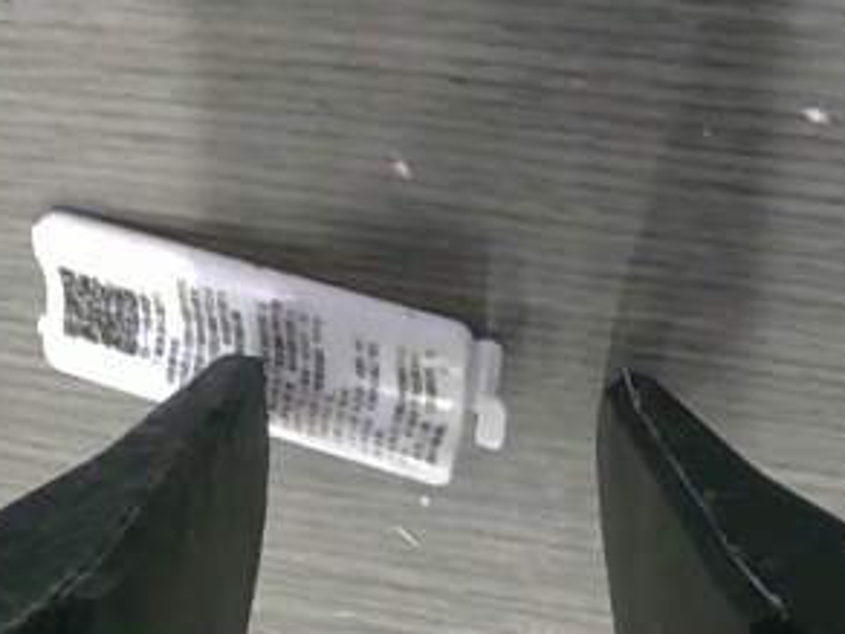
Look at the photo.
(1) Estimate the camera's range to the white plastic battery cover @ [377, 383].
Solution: 15.6 cm
